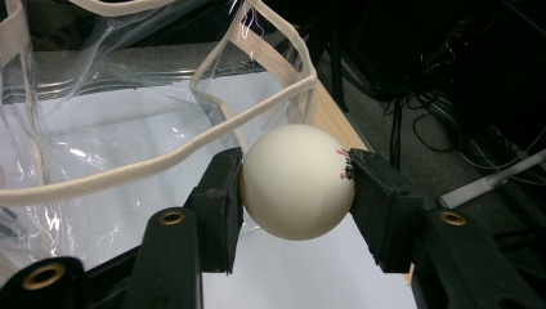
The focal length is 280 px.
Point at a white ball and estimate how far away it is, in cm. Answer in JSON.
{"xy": [296, 179], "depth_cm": 8.4}
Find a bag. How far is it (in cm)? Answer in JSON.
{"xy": [121, 115], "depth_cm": 38.8}
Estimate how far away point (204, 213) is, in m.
0.072
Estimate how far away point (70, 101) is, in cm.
37.8
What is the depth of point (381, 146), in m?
1.397
